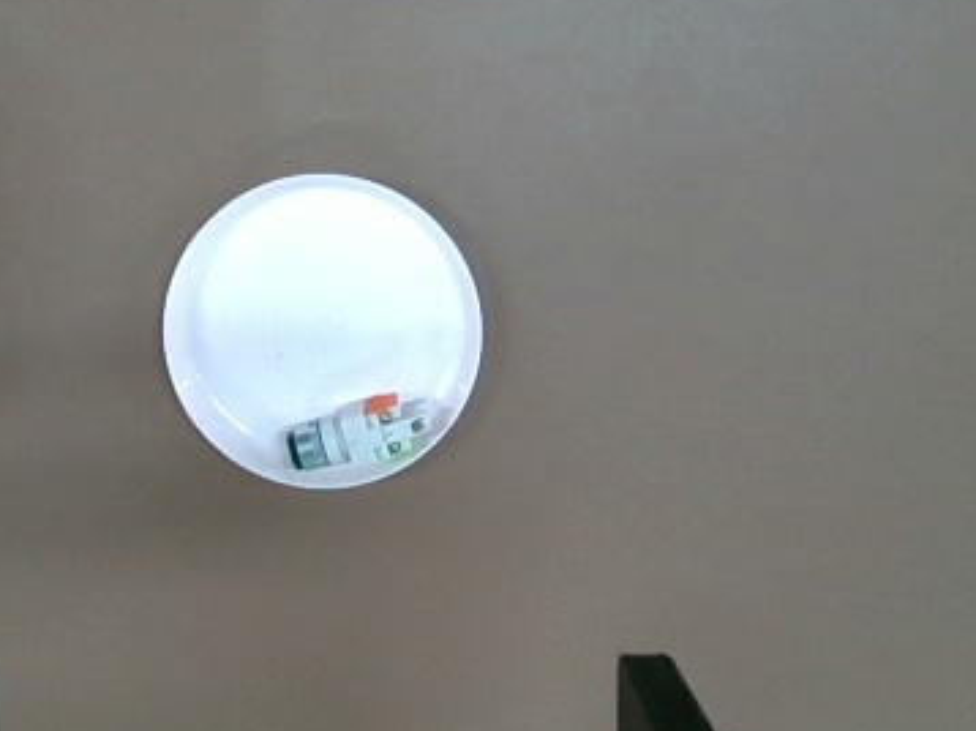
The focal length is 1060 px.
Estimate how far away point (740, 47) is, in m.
0.602
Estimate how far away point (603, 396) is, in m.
0.631
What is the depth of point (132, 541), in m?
0.650
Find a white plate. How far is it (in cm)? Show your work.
Position in the image: (320, 293)
Edges: (164, 331), (481, 331)
Span in the image = 481 - 164 = 317 px
True span ~ 18.4 cm
Depth = focal length * true span / span in the image = 1060 * 18.4 / 317 = 61.5 cm
